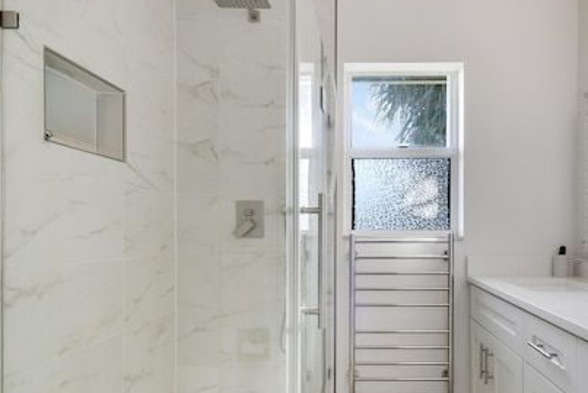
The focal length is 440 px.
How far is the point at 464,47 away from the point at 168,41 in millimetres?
1536

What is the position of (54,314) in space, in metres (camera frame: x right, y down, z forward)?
(-0.74, 0.38, 1.48)

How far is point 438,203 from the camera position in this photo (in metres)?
2.40

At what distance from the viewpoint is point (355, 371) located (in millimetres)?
2252

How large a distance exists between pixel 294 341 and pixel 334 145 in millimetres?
1225

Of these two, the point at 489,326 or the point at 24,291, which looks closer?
the point at 24,291

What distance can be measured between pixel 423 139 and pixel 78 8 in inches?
66.4

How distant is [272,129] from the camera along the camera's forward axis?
142 centimetres

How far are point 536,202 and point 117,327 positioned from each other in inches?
80.3

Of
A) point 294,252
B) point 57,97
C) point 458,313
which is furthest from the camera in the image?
point 458,313

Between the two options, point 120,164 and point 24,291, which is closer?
point 24,291

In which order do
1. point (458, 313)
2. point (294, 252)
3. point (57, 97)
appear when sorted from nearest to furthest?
point (294, 252) < point (57, 97) < point (458, 313)

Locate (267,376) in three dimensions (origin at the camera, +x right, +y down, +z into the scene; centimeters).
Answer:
(-8, 59, 142)

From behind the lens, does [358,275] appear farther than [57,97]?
Yes

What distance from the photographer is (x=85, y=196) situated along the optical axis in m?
1.59

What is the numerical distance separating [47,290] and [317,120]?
109 centimetres

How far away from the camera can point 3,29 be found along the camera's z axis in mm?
1425

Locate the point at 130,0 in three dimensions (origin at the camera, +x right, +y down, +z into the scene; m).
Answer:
(-0.54, -0.65, 1.64)

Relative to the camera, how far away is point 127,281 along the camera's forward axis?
65.2 inches

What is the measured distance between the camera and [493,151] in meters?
2.26

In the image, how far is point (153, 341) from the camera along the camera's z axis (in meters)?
1.65

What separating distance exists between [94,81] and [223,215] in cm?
66

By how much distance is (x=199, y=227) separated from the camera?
61.9 inches
